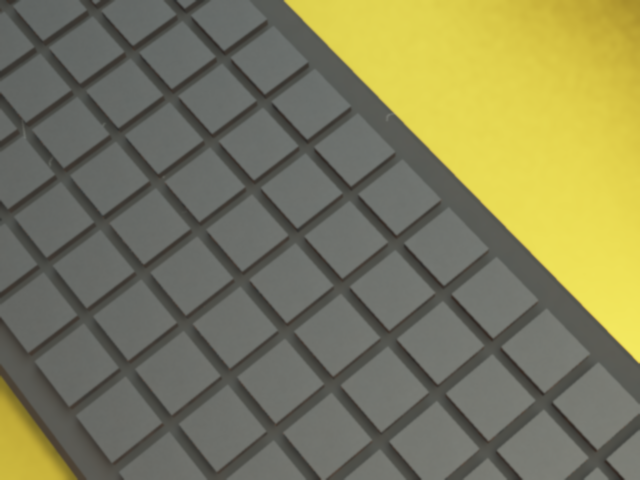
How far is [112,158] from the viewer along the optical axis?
33.4 cm

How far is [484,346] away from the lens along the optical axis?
31.1 centimetres

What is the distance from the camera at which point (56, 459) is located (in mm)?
321

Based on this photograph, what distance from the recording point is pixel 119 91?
1.123ft

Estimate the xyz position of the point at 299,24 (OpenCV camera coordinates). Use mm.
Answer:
(-6, -63, 351)

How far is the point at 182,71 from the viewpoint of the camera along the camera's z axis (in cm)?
34.4

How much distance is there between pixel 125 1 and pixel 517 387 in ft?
0.526

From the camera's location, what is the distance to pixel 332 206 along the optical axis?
0.328m

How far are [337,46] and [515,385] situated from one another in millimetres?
121

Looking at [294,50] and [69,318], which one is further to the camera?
[294,50]

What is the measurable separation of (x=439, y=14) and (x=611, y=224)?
84 millimetres

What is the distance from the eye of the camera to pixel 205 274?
320 mm

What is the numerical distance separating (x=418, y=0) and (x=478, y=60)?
28mm

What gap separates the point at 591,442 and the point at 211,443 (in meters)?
0.095

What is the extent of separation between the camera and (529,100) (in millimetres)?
353

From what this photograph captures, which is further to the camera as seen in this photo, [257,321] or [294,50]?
[294,50]

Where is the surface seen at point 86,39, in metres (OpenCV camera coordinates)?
(-0.068, -0.059, 0.349)

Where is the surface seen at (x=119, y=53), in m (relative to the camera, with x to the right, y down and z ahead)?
(-0.058, -0.054, 0.347)

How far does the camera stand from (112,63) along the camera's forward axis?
0.347 meters

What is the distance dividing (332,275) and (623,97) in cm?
10.5
